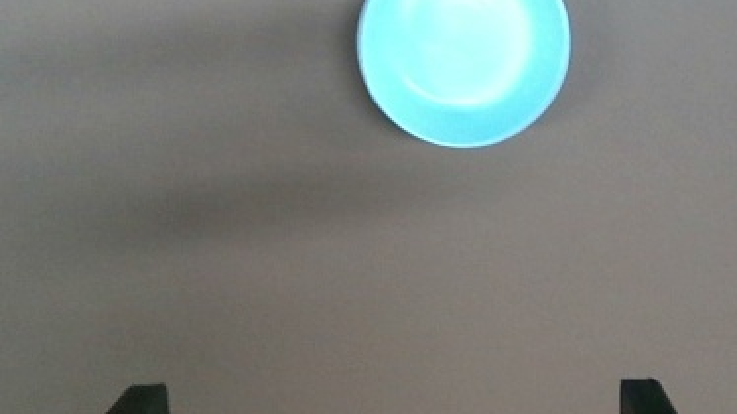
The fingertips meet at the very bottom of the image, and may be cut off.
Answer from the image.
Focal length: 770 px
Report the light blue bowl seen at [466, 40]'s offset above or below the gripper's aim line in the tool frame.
7.1 centimeters up
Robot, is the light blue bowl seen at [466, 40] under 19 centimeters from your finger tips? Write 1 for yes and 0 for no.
0
